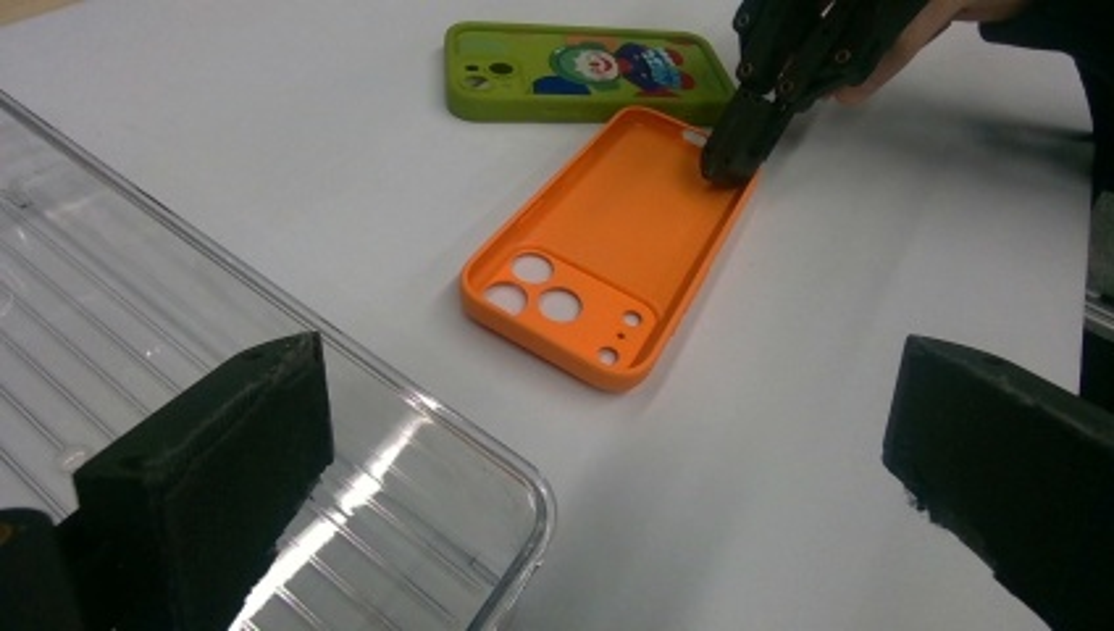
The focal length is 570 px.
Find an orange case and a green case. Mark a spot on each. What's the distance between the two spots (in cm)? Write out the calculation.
Orange case: pixel (581, 280), depth ≈ 22.3 cm
Green case: pixel (526, 72), depth ≈ 29.1 cm
Difference across the image ≈ 11.4 cm
Depth difference = 29.1 − 22.3 = 6.8 cm
Straight-line distance = √(difference across the image² + depth difference²) = √(11.4² + 6.8²) = 13.3 cm
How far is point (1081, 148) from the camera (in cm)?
33.8
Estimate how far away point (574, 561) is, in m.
0.164
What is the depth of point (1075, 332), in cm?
24.6
